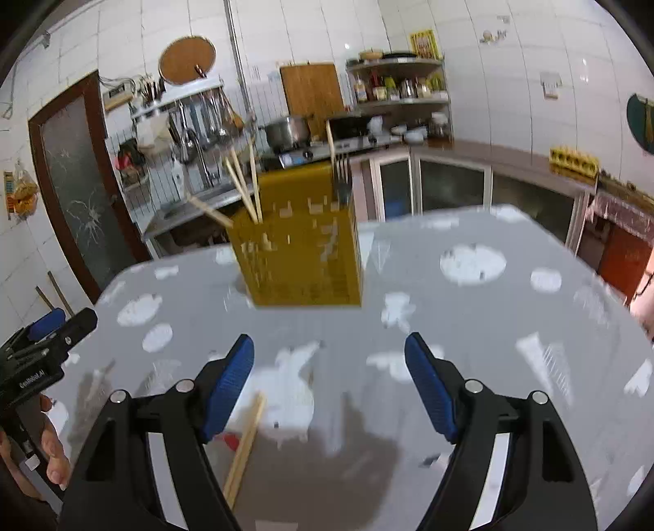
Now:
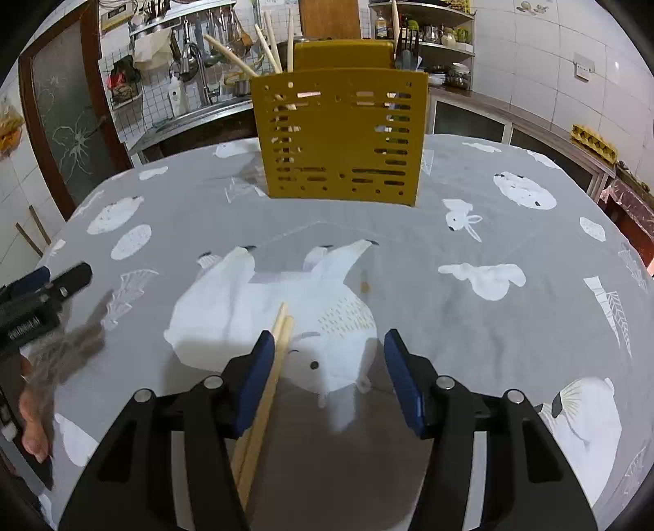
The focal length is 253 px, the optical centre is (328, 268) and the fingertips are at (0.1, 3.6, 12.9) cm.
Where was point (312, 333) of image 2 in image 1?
[276, 408]
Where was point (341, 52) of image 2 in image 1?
[294, 183]
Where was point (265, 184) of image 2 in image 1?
[250, 296]
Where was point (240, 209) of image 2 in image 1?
[234, 318]
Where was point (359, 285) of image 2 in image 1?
[307, 376]
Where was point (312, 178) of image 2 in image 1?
[281, 295]
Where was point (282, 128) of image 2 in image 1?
[255, 260]
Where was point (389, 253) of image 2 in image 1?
[333, 352]
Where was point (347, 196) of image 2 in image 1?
[310, 303]
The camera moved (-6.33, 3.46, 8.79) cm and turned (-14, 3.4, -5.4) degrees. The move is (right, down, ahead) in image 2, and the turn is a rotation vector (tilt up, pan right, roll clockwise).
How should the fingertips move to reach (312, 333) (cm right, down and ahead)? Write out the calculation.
Match in image 1: (276, 408)
Lens distortion: too large to triangulate
Depth: about 14.5 cm
Right of the camera: about -0.9 cm
Down from the camera: about 3.9 cm
From the fingertips = (right, down, depth) - fingertips = (-0.9, 3.9, 14.5) - (0.1, 3.6, 12.9) = (-1.0, 0.3, 1.6) cm
Between the fingers? maybe
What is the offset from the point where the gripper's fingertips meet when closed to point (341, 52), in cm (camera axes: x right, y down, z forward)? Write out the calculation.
Match in image 1: (294, 183)
Lens distortion: too large to triangulate
Depth: about 19.0 cm
Right of the camera: about 1.4 cm
Down from the camera: about -22.4 cm
From the fingertips = (right, down, depth) - fingertips = (1.4, -22.4, 19.0) - (0.1, 3.6, 12.9) = (1.3, -26.0, 6.1) cm
Between the fingers? no
